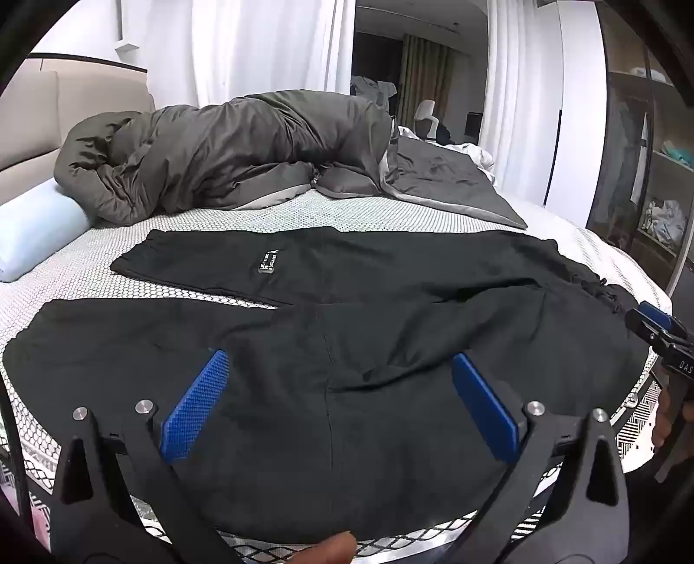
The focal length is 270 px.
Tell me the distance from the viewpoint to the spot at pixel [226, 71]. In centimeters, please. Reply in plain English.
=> Estimated at 135.5cm.
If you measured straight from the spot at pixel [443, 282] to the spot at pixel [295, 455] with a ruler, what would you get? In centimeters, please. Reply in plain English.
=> Around 23.8cm, point to point.
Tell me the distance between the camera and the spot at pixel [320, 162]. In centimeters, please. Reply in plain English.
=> Somewhere near 78.9cm.
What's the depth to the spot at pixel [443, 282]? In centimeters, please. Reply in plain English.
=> 29.1cm.
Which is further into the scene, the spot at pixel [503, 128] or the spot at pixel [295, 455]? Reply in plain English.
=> That would be the spot at pixel [503, 128].
